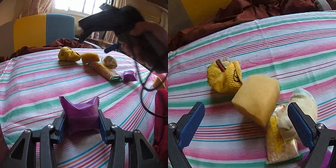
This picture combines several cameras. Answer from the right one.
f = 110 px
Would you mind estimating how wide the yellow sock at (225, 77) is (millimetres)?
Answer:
63 millimetres
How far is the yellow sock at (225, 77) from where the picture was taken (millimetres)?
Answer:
181 millimetres
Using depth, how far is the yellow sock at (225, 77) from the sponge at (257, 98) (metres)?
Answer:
0.068 metres
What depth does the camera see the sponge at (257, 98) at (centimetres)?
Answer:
14.3 centimetres
